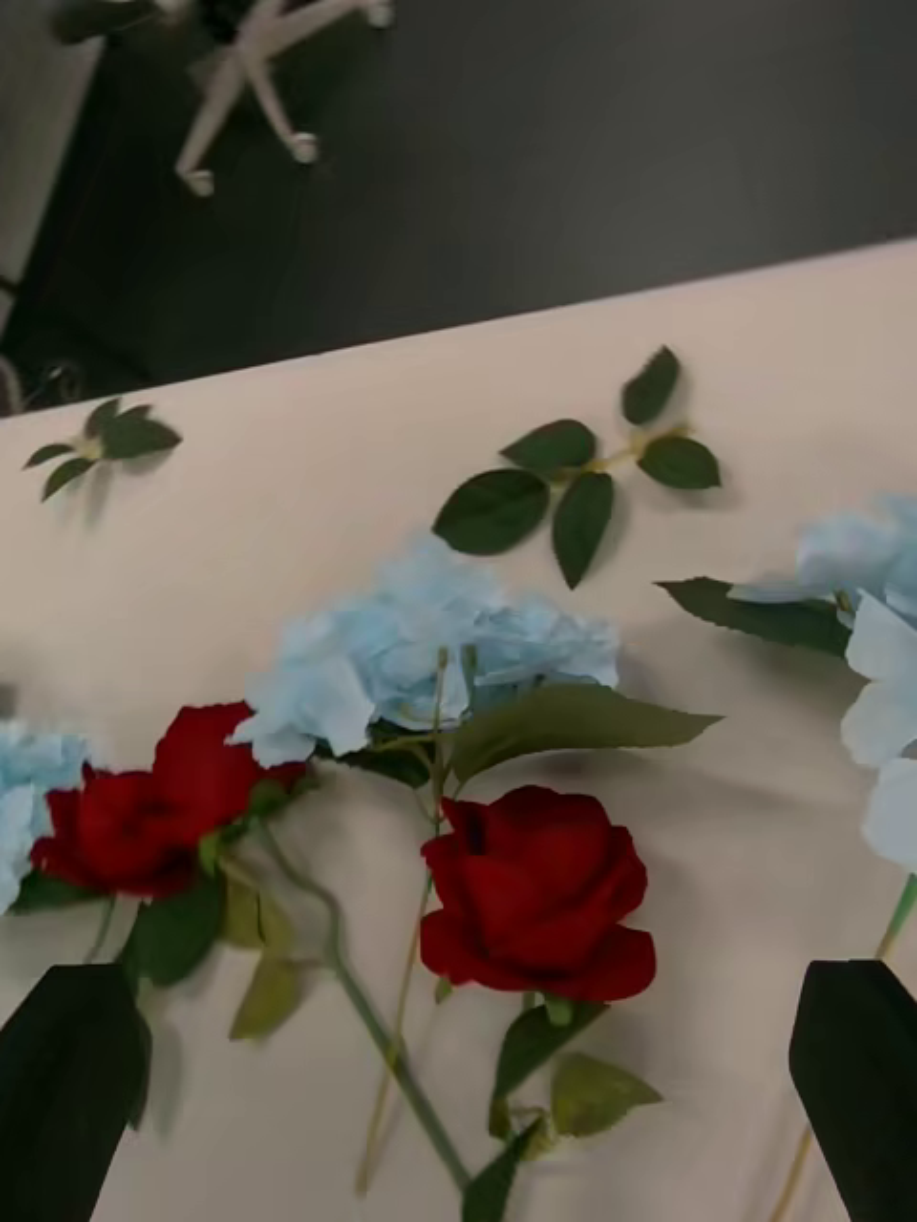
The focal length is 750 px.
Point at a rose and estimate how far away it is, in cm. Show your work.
Location: (537, 896)
Edge pixels: (436, 894), (644, 894)
Apparent size = 644 - 436 = 208 px
Physical size ≈ 8.1 cm
Distance = focal length · physical size / apparent size = 750 · 8.1 / 208 = 29.2 cm
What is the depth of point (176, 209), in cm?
223.8
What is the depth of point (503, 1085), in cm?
26.8
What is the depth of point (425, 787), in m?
0.380
